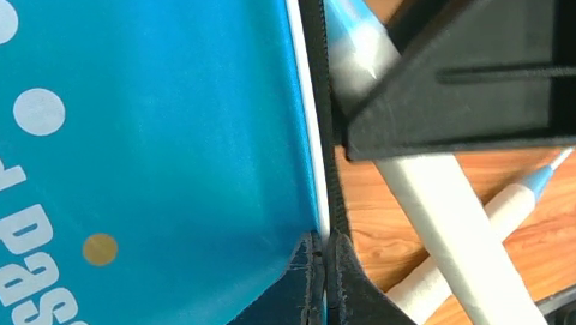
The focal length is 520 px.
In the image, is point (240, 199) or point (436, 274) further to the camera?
point (436, 274)

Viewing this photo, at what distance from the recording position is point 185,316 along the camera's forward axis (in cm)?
15.8

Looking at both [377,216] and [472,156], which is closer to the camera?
[377,216]

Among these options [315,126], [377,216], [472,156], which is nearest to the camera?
[315,126]

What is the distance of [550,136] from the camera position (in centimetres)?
16.1

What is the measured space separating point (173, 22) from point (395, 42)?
0.077 m

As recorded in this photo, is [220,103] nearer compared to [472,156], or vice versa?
[220,103]

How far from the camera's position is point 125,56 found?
13.9 centimetres

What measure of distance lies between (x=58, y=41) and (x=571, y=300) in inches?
19.32

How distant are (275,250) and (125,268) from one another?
0.043 meters

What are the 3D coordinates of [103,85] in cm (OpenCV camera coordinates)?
(-4.8, -2.0, 14.0)

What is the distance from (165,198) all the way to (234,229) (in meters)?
0.021

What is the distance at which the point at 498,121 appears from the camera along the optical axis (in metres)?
0.161

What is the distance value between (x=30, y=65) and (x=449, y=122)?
0.118 m

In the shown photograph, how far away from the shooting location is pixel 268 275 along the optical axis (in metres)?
0.154

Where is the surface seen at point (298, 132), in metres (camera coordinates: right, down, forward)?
(0.003, -0.008, 0.137)

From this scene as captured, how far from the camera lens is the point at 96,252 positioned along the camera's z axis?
0.150 meters

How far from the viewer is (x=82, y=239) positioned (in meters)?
0.149

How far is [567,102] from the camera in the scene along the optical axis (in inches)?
6.26

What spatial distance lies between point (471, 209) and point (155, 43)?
0.113 m

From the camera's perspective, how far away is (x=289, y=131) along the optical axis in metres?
0.140

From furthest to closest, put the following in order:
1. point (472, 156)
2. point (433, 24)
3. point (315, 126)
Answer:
1. point (472, 156)
2. point (433, 24)
3. point (315, 126)

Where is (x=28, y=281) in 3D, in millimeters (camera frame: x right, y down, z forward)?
(-72, 33, 149)
